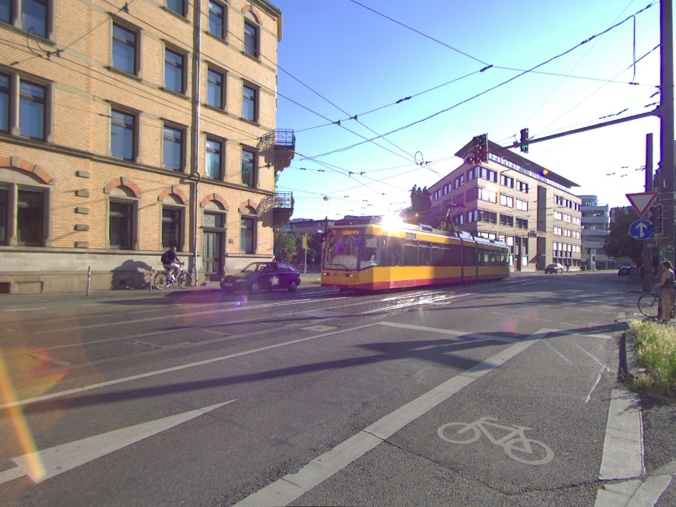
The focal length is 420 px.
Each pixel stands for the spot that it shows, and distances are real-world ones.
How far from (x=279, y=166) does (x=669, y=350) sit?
2332 centimetres

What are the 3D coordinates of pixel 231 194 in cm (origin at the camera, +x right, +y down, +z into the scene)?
(-553, -294, 2140)

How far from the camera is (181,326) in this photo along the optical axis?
8411mm

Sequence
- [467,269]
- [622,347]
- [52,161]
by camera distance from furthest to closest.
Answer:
[467,269], [52,161], [622,347]

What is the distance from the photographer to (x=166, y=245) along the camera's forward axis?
1743 centimetres

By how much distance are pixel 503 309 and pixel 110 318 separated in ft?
35.0

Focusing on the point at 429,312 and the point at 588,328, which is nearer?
the point at 588,328

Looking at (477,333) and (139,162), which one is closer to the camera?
(477,333)

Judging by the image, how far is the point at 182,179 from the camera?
18.9 m

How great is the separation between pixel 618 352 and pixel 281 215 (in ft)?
63.1

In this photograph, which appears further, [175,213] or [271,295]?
[175,213]

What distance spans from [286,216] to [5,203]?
595 inches

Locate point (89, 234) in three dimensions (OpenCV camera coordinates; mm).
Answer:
(-9514, -696, 15472)

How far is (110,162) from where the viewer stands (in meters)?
16.1

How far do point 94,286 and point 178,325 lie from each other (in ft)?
30.4

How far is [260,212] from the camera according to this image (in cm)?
2326

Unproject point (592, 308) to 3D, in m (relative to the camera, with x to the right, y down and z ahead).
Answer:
(8.02, 1.68, 13.55)

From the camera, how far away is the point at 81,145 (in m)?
15.1

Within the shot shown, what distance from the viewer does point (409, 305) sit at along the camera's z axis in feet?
42.2

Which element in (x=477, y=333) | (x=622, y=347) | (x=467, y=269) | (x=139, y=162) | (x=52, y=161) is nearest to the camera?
(x=622, y=347)

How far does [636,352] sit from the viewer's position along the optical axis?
21.1 ft

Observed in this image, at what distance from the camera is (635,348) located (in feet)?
21.1

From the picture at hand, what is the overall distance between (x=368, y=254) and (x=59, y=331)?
16134 mm
